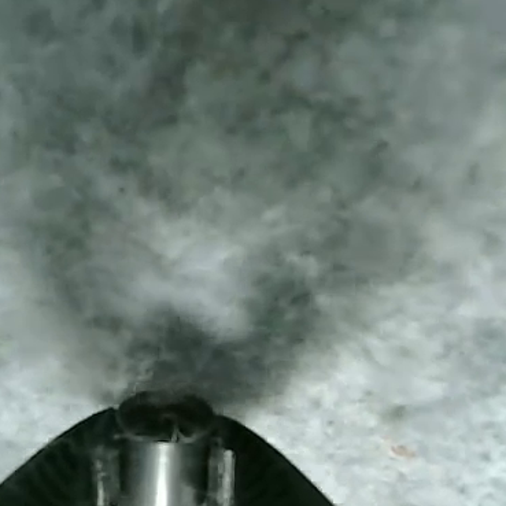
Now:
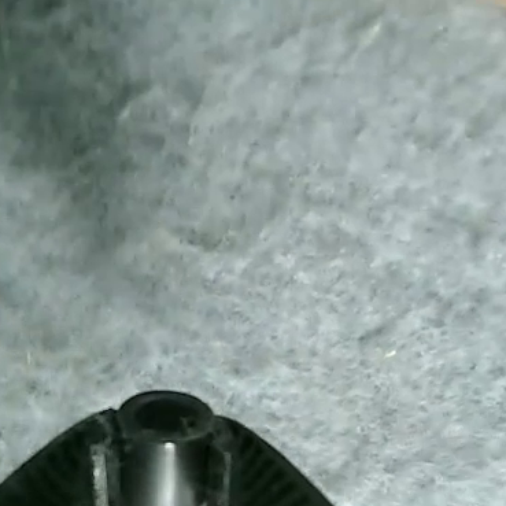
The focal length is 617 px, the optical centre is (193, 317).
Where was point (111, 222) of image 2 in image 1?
[28, 119]
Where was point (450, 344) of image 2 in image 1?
out of view
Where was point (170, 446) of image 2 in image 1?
moved
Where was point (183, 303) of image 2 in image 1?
[130, 277]
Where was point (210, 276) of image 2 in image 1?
[181, 248]
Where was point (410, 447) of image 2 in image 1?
out of view
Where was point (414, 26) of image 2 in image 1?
out of view
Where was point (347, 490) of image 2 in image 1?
out of view
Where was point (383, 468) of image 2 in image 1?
out of view
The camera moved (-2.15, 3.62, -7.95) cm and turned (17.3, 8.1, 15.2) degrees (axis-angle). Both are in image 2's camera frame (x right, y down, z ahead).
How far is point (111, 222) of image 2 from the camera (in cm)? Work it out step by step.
Match in image 1: (28, 119)
Lens distortion: small
Corrected for the turn = (28, 119) rotated by (-17.3, -8.1, -15.2) degrees = (-84, 367)
Parallax in x = -84 - 111 = -195 px
Pixels from centre = -84 - 193 = -277 px
Depth = (focal length * move right - pixels from centre * move ahead) / parallax = (617 * (-2.15) - (-277) * (-7.95)) / (-195) = (-1326.55 - 2202.15) / (-195) = -3528.7 / (-195) = 18.1 cm
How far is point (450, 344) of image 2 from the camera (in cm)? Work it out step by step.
Match in image 1: out of view, so can't triangulate
Depth by eye: about 19.7 cm
